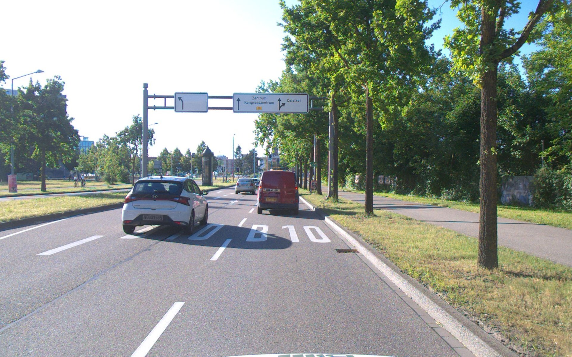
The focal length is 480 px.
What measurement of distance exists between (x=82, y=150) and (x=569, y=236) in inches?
2167

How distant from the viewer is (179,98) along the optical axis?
3170 centimetres

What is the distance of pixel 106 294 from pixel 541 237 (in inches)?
368

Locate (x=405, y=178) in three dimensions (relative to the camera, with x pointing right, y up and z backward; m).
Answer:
(10.25, -0.22, -42.95)

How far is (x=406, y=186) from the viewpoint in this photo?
140 feet

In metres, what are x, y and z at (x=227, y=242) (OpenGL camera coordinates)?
(-1.42, -1.45, -10.88)

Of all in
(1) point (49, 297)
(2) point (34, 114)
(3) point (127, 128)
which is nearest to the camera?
(1) point (49, 297)

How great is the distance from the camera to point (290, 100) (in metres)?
31.9

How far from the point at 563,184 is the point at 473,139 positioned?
6.57m

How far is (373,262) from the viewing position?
8.80 m

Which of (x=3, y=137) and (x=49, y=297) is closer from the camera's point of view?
(x=49, y=297)

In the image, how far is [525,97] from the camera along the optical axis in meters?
27.6

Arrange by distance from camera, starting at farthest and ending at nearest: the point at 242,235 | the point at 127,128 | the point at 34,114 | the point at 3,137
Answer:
the point at 127,128 → the point at 34,114 → the point at 3,137 → the point at 242,235

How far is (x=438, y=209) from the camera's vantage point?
19730mm

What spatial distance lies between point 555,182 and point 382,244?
1889 centimetres

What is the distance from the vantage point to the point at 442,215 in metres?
17.0

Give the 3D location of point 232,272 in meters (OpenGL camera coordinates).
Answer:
(-0.92, -1.45, -7.58)

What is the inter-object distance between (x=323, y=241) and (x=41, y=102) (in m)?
42.4

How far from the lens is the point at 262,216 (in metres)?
18.3

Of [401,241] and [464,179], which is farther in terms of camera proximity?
[464,179]

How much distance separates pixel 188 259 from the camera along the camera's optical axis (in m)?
8.66

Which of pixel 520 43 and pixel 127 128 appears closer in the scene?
pixel 520 43

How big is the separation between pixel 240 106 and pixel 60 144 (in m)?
26.4
